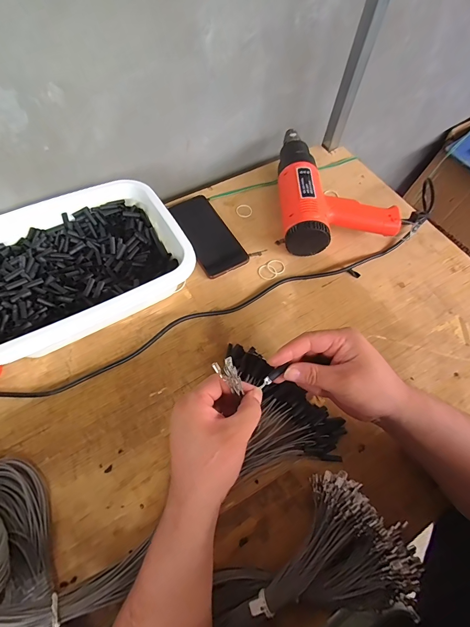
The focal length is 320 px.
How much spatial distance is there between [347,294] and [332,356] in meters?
0.198

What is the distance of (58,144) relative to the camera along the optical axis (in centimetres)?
48.2

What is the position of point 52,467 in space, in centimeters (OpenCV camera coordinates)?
(-21.7, 18.3, 38.1)

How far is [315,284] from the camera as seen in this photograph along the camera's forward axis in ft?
1.701

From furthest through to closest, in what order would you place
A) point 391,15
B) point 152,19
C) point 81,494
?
point 391,15 > point 152,19 > point 81,494

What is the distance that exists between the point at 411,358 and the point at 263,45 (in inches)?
22.03

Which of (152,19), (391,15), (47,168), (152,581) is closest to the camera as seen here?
(152,581)

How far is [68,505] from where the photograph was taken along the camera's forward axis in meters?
0.365

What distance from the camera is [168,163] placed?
61.4 cm

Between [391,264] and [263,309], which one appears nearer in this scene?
[263,309]

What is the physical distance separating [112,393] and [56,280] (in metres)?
0.170

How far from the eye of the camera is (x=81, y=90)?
44.9 cm

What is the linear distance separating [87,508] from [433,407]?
39.2cm

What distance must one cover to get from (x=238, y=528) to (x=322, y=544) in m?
0.091

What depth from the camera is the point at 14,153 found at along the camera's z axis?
457 mm

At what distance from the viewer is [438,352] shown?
47.1cm

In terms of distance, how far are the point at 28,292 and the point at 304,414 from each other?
0.388 m

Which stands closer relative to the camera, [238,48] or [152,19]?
[152,19]

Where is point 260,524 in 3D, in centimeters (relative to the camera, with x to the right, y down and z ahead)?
(2.9, 23.9, 36.5)

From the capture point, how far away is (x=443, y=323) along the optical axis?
495 mm

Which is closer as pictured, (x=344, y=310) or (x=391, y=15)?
(x=344, y=310)

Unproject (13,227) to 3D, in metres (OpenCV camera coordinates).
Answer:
(-0.325, -0.126, 0.471)

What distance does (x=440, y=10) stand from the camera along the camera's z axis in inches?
28.60
